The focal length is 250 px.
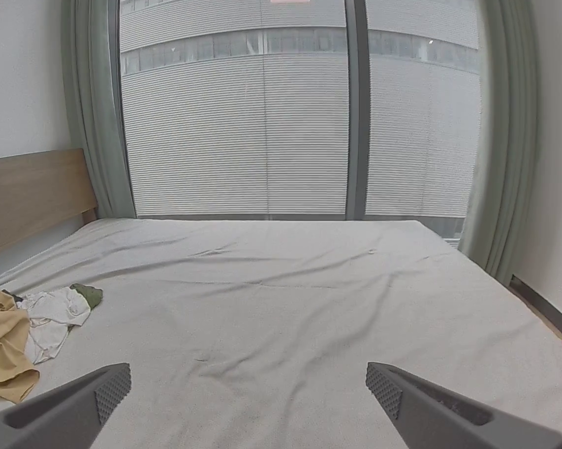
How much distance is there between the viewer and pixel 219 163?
1.441 m

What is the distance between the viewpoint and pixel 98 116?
1.159m

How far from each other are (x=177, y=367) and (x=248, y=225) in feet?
2.889

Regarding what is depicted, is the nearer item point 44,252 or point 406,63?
point 44,252

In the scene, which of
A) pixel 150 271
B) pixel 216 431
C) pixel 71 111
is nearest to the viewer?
pixel 216 431

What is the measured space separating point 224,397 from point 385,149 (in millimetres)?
1359

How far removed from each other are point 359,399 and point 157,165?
60.44 inches

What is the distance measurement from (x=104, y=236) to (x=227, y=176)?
758 millimetres

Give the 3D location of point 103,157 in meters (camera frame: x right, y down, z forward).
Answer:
(-1.018, -0.409, 1.244)

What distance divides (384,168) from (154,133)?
134.7 centimetres

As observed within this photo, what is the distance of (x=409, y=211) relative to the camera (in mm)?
1423

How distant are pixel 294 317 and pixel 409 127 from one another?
4.005 ft

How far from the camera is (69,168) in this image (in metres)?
1.144

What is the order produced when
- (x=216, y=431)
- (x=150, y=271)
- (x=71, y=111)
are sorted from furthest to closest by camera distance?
(x=71, y=111) > (x=150, y=271) > (x=216, y=431)

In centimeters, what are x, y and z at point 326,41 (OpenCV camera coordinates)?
(27.9, -102.1, 126.1)

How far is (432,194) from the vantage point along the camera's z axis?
54.48 inches

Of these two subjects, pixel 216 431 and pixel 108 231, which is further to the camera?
pixel 108 231

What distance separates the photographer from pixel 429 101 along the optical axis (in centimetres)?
123.6

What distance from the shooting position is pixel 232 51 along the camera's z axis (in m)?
1.264

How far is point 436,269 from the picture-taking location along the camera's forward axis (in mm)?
837

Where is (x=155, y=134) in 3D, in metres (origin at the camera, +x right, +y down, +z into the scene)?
(-0.748, -0.554, 1.385)

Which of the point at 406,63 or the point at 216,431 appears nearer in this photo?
the point at 216,431

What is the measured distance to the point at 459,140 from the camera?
4.219 feet
